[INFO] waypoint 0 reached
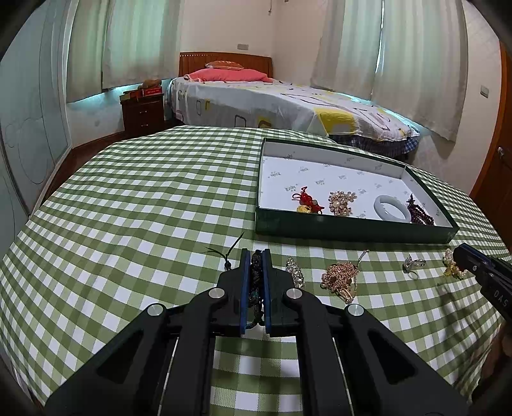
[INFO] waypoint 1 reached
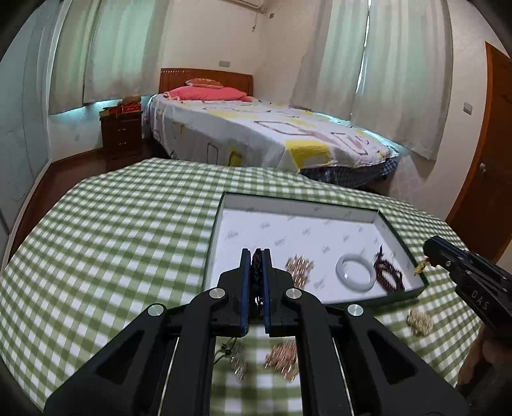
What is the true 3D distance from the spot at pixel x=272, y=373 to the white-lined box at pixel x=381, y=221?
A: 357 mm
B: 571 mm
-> A: 357 mm
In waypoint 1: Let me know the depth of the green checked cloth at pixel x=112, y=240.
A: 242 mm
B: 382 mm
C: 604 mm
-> A: 242 mm
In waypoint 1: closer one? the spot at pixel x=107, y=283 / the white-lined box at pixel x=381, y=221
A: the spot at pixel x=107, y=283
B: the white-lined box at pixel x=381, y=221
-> A: the spot at pixel x=107, y=283
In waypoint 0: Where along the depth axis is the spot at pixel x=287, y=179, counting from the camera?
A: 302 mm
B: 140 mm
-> A: 302 mm
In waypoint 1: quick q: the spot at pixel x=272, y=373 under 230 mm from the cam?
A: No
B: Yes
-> B: Yes
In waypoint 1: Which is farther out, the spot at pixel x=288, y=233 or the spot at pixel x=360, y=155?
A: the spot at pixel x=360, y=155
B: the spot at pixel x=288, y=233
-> A: the spot at pixel x=360, y=155
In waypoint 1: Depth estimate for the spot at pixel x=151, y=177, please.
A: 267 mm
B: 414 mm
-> B: 414 mm
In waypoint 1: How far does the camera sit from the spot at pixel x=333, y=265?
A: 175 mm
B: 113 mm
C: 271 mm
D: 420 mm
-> C: 271 mm
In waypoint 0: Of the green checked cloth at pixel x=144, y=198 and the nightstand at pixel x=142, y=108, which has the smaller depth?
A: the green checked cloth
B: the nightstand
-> A: the green checked cloth
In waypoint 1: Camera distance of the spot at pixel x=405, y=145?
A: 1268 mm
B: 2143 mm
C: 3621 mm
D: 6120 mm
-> A: 1268 mm
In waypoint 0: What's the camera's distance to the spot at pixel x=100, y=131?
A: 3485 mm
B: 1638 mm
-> B: 1638 mm
